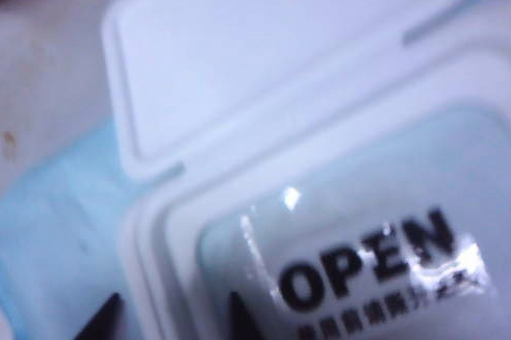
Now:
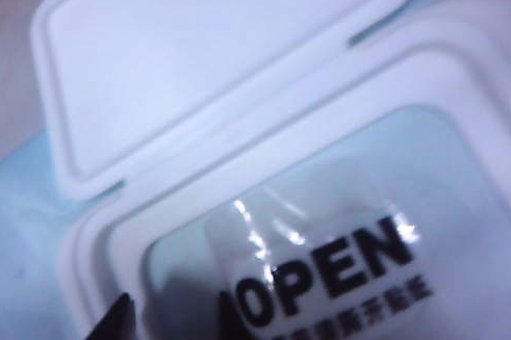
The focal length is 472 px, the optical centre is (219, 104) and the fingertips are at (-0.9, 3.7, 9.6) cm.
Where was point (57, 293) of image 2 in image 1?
[119, 266]
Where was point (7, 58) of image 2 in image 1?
[69, 51]
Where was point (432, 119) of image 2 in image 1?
[483, 117]
